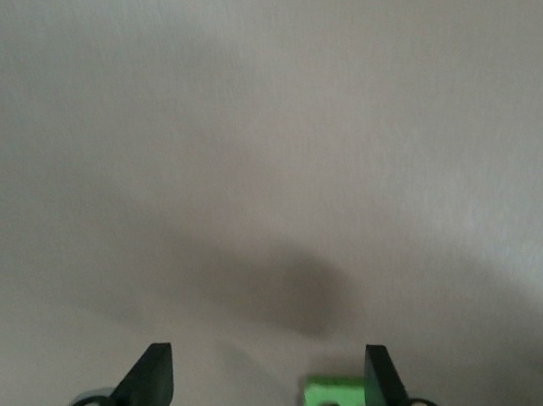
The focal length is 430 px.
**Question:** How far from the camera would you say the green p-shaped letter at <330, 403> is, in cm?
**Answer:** 19.0 cm

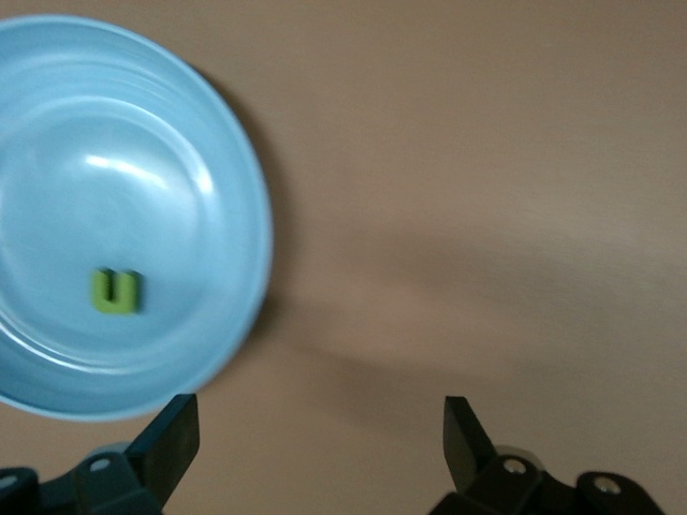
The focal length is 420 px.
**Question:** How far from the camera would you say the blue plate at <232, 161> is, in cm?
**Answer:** 20.4 cm

